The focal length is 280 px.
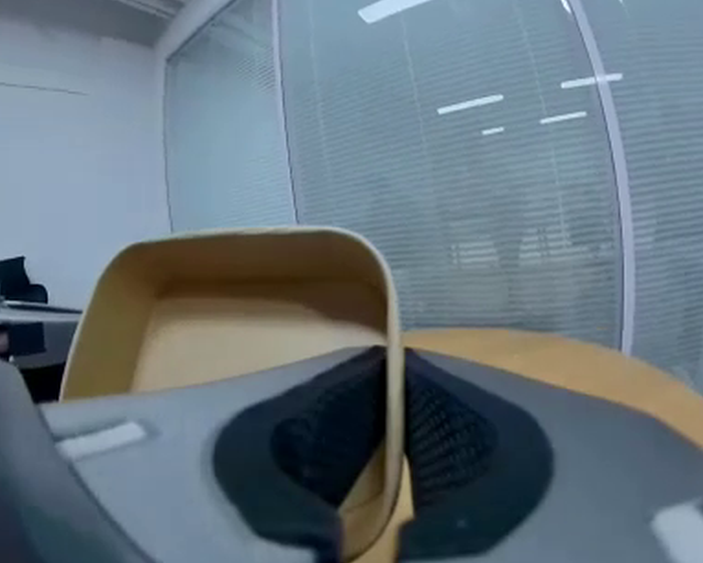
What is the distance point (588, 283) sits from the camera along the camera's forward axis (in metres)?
0.637

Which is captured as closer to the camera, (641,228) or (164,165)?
(641,228)

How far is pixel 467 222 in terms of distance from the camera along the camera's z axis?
771 mm

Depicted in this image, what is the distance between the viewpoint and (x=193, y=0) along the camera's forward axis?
3.758 ft

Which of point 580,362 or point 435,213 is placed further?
point 435,213

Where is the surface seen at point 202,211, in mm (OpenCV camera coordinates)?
(-830, -347, 1443)

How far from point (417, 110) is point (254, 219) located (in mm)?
856

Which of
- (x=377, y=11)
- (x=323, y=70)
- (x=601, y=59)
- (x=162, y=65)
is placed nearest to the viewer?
(x=601, y=59)

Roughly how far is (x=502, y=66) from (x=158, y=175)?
2038 mm

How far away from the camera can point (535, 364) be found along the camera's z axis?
0.555 meters

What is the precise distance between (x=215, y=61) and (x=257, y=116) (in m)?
0.548

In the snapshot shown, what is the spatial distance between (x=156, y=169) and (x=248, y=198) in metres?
0.983

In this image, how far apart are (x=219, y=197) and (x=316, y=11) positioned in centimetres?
99.3

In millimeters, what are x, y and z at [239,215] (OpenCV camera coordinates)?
(-542, -295, 1282)

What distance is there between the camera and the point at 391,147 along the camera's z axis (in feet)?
2.691

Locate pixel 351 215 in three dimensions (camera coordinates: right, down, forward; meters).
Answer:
(-0.003, -0.232, 0.969)

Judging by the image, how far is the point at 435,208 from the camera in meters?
0.806

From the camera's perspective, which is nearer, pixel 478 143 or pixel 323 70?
pixel 478 143

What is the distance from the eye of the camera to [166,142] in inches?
60.36

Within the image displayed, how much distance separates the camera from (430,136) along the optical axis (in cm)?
74.4

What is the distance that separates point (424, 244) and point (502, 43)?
2.243ft

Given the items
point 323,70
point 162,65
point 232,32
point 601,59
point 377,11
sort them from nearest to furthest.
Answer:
1. point 601,59
2. point 377,11
3. point 323,70
4. point 232,32
5. point 162,65

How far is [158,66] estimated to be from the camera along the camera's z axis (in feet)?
4.769
